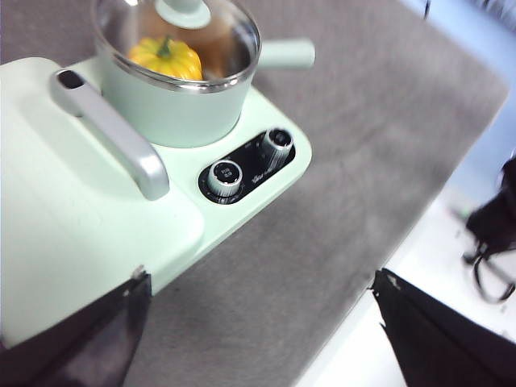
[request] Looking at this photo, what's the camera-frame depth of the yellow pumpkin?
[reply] Around 14.8 inches.
